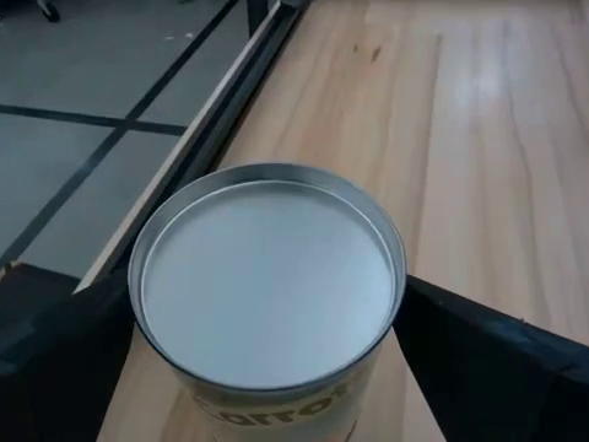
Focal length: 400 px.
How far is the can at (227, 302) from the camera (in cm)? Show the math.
Actual size ≈ 5.8 cm
Edge pixels: (131, 302), (400, 302)
Size in the image = 400 − 131 = 269 px
Depth = focal length × actual size ÷ size in the image = 400 × 5.8 ÷ 269 = 8.6 cm
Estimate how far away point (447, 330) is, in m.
0.083
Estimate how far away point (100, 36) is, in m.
2.587
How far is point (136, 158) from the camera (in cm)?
164.8
